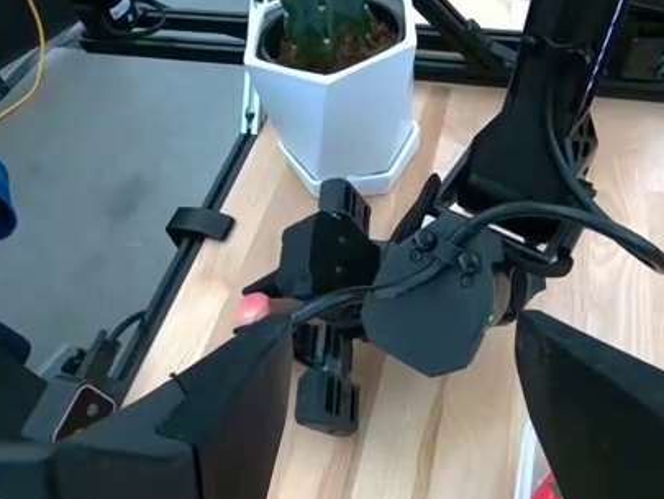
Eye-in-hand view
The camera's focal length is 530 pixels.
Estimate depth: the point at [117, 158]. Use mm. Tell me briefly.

Around 1764 millimeters.

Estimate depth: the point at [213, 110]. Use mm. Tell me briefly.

Around 1846 millimeters.

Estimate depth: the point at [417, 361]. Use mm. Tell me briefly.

Around 251 millimeters.

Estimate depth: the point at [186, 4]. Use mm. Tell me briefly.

Around 2338 millimeters.

